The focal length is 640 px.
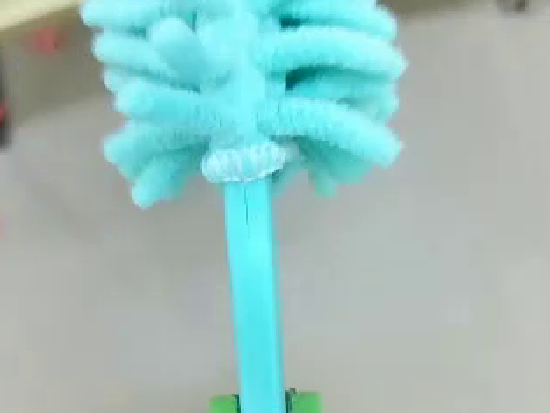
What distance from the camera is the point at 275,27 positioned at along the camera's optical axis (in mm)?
125

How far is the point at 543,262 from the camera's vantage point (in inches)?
17.49

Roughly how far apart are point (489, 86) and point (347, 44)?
37.1 cm

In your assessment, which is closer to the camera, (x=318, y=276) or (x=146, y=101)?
(x=146, y=101)

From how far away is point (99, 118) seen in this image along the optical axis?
0.431 metres

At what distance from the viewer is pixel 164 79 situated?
0.124 metres

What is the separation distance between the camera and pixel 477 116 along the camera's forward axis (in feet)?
1.495

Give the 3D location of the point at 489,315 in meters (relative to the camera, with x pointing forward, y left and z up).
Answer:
(0.435, -0.154, -0.076)

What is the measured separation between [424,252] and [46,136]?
27.6 cm

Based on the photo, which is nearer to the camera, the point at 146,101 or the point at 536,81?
the point at 146,101

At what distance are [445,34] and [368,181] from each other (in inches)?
5.25

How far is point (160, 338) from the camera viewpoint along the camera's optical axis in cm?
41.2

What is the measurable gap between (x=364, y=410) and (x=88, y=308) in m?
0.199

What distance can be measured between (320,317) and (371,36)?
31.2cm

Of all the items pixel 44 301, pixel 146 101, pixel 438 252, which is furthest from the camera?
pixel 438 252

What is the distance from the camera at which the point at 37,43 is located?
0.437 meters

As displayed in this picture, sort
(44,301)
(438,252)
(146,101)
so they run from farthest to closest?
(438,252) → (44,301) → (146,101)

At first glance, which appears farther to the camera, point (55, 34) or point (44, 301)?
point (55, 34)

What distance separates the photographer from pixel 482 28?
0.468 m

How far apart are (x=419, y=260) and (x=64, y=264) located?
24.3cm

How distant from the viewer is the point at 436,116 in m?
0.453

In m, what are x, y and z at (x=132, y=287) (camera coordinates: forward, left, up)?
(0.415, 0.095, -0.054)

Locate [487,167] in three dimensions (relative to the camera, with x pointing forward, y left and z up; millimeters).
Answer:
(451, -156, 29)
